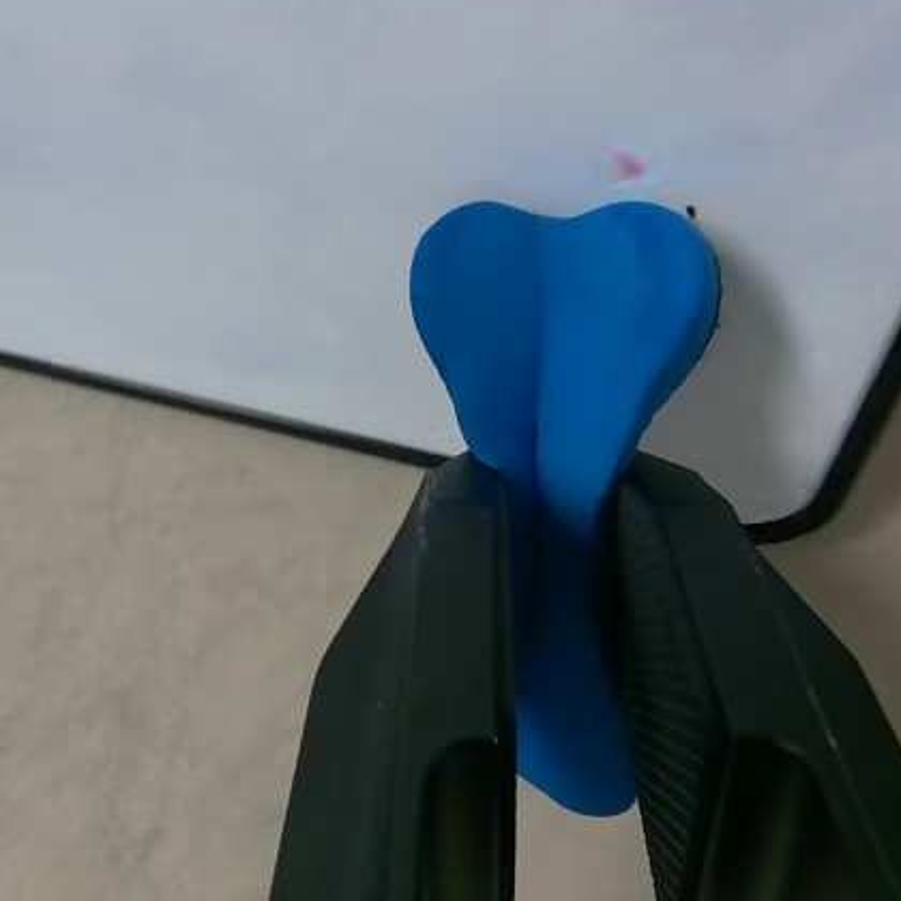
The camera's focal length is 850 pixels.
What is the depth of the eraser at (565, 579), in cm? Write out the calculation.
Actual size ≈ 6.7 cm
Edges: (565, 217), (565, 805)
Size in the image = 805 - 217 = 588 px
Depth = focal length * actual size / size in the image = 850 * 6.7 / 588 = 9.7 cm
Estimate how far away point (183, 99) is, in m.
0.110
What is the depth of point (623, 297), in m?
0.091
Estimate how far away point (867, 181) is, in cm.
9.1
